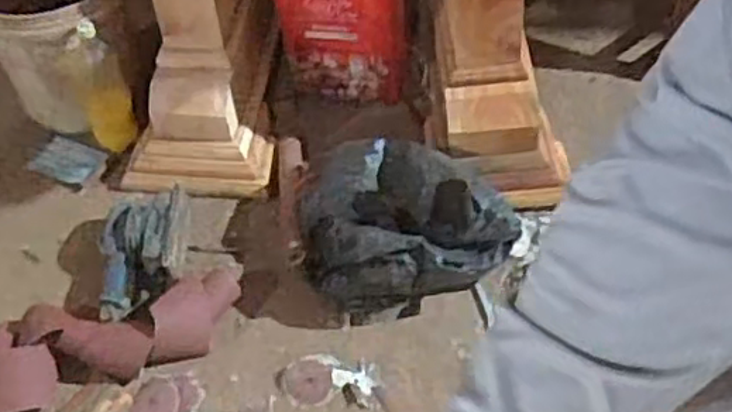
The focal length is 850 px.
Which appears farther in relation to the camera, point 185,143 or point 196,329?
point 185,143

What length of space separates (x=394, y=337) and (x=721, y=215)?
3.826 feet

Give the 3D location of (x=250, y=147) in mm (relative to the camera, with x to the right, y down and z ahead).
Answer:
(-234, -119, 1725)

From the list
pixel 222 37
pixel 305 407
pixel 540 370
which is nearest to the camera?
pixel 540 370

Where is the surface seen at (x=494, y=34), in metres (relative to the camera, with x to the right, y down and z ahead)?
(0.230, -0.308, 1.524)

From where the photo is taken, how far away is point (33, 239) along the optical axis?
1.627 metres

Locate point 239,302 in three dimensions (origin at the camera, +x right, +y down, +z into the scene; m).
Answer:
(-0.232, 0.177, 1.567)

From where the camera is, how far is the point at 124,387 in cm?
144.3

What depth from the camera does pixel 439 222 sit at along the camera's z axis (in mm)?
1446

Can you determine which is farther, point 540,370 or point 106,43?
point 106,43

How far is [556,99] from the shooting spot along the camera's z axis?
1.886 metres

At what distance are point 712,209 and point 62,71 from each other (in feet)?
4.876

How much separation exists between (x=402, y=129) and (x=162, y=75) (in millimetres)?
531

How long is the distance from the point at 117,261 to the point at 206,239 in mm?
210

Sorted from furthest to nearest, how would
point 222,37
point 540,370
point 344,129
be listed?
point 344,129, point 222,37, point 540,370

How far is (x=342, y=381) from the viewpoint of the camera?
56.94 inches

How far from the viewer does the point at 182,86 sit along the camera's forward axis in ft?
5.474

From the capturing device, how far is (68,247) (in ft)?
5.315

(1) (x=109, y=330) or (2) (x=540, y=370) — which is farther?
(1) (x=109, y=330)

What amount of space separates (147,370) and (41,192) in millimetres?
526

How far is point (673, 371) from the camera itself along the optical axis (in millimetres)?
349

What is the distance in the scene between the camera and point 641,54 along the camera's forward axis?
188.1 cm

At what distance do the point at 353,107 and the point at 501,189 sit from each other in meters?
0.383
